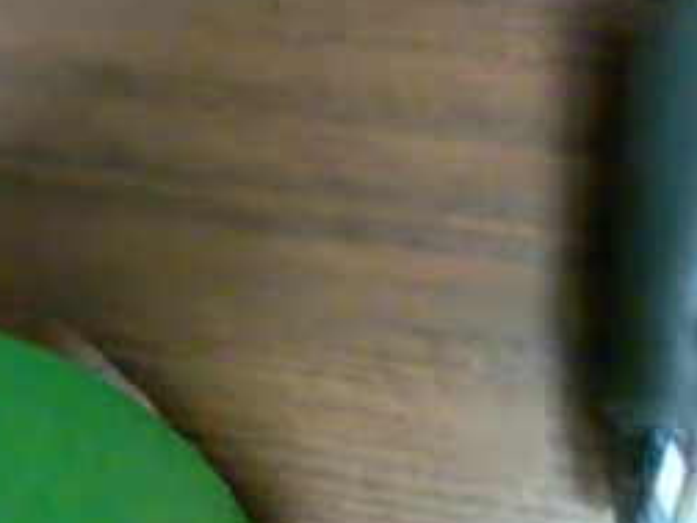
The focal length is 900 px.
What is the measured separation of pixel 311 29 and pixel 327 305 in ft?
0.096

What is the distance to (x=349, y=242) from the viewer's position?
9.9 centimetres

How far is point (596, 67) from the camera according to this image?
95 millimetres

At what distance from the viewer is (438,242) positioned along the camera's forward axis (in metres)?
0.099

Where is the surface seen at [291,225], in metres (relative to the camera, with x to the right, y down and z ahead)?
(-0.006, -0.004, 0.098)

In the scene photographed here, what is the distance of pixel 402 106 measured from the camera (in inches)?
3.79

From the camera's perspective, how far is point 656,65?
0.299 ft

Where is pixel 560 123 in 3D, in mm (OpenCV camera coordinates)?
(22, -14, 96)

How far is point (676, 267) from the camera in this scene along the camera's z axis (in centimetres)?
9.3

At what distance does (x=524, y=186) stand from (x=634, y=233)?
12 mm

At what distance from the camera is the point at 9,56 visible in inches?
3.75

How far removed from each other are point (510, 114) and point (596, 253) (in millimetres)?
17

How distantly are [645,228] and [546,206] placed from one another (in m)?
0.010

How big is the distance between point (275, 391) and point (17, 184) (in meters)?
0.037

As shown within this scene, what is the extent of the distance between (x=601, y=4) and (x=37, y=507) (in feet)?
0.236

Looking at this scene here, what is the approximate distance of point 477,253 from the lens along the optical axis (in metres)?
0.099

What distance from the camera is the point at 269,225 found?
98 millimetres

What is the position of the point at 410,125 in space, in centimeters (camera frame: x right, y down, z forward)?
(0.6, -1.4, 9.6)
